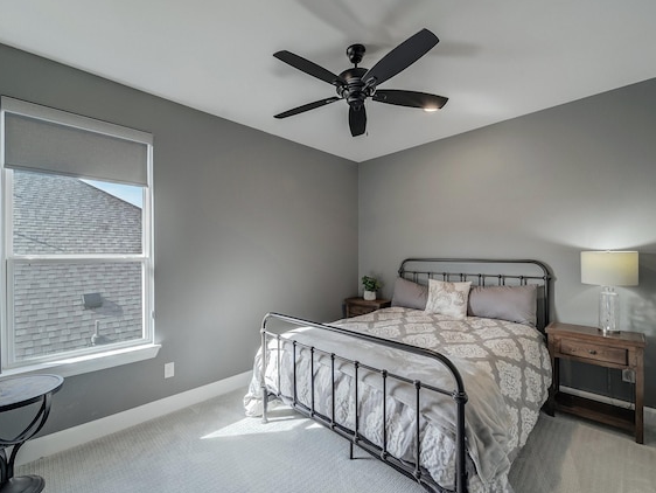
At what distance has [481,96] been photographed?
113 inches

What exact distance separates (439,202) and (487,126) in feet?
3.06

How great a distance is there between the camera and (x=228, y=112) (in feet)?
10.2

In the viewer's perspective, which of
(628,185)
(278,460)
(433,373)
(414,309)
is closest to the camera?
(433,373)

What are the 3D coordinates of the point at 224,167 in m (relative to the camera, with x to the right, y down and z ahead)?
(-1.03, -0.78, 3.21)

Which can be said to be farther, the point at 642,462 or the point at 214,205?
the point at 214,205

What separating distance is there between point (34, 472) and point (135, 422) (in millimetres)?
651

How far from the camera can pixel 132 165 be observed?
260cm

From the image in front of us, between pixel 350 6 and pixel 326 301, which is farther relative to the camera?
pixel 326 301

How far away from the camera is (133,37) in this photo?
6.73 ft

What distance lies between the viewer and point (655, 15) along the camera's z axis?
6.42ft

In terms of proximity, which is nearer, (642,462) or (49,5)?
(49,5)

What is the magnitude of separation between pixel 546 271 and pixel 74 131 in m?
4.16

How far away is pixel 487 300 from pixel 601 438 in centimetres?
127

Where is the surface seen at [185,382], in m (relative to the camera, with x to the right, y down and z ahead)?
(-1.29, 1.23, 2.85)

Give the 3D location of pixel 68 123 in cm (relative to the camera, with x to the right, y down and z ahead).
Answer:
(-184, -87, 226)

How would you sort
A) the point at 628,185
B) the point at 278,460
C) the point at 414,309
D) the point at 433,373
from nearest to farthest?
the point at 433,373, the point at 278,460, the point at 628,185, the point at 414,309

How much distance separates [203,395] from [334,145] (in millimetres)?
3131

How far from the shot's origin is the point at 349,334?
1.86 metres

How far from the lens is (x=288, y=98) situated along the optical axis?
284 cm

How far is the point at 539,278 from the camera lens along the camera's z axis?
10.5 ft

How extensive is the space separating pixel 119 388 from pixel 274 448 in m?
1.32

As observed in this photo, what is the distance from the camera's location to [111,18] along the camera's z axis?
188 centimetres
